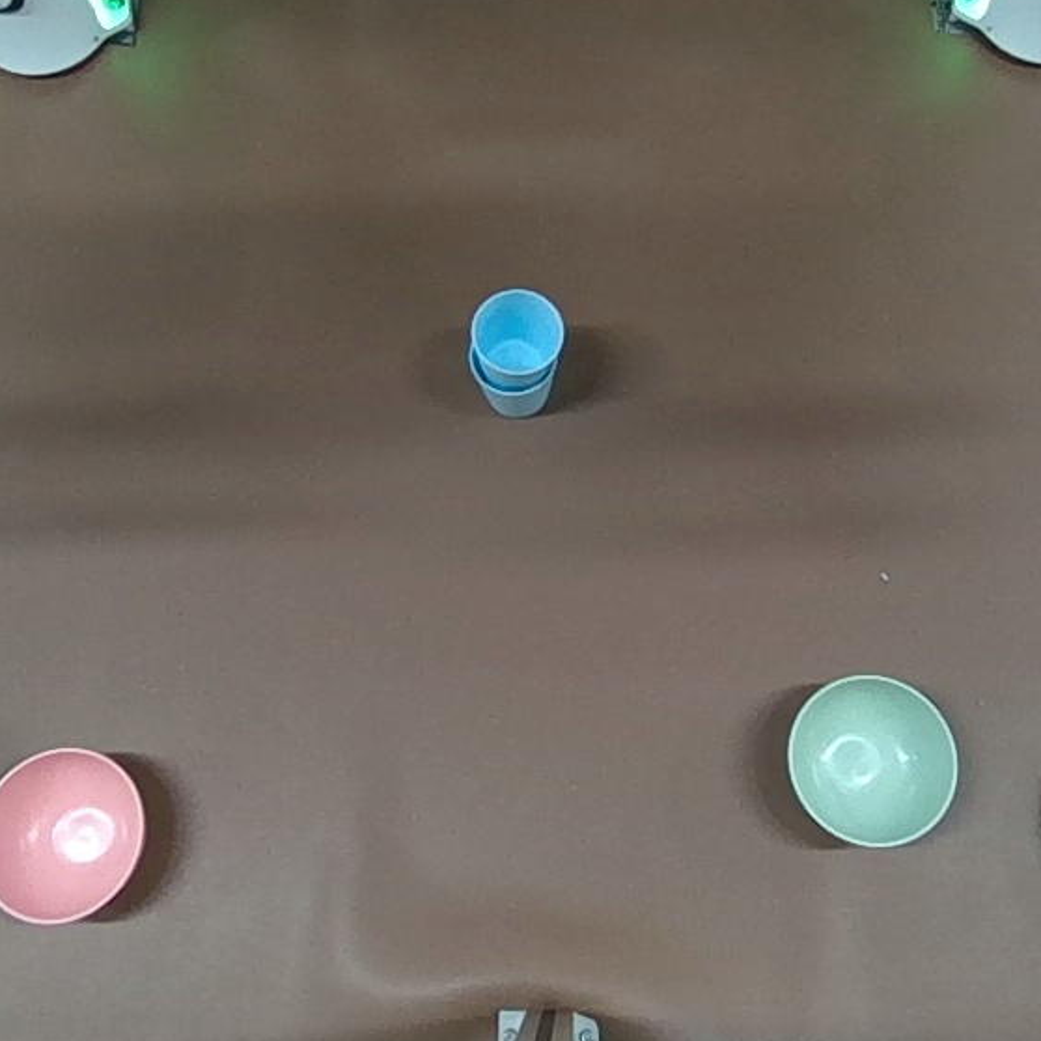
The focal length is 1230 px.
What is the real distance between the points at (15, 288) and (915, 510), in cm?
87.6
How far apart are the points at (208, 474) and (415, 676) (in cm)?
27.0
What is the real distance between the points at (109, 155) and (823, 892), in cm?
96.5
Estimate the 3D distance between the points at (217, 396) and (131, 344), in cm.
10.4
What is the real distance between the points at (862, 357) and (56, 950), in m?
0.859
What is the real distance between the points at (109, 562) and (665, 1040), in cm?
61.6
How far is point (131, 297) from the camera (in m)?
1.196
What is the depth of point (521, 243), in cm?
119.7
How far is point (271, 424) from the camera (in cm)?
114.1
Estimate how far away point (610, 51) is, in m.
1.265
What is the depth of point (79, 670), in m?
1.066
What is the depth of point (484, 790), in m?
1.023
